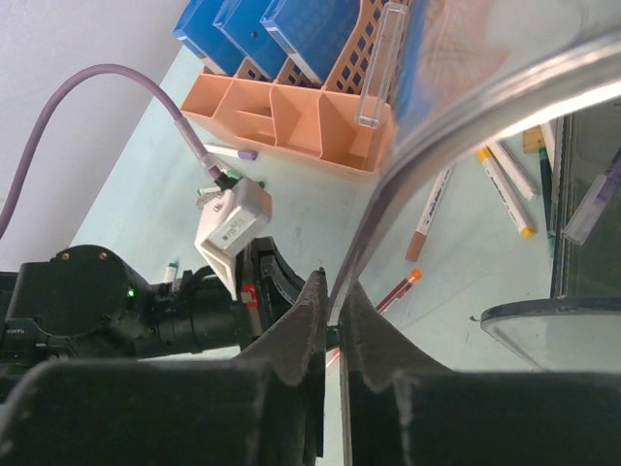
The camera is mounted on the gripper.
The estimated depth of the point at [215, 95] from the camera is 60cm.
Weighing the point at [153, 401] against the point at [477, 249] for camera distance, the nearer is the point at [153, 401].
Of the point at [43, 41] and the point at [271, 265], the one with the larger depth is the point at [43, 41].
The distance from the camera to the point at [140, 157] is 80cm.
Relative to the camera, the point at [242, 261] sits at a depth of 31cm.
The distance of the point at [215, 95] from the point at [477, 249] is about 42cm.
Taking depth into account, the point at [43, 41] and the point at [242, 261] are 72cm apart.
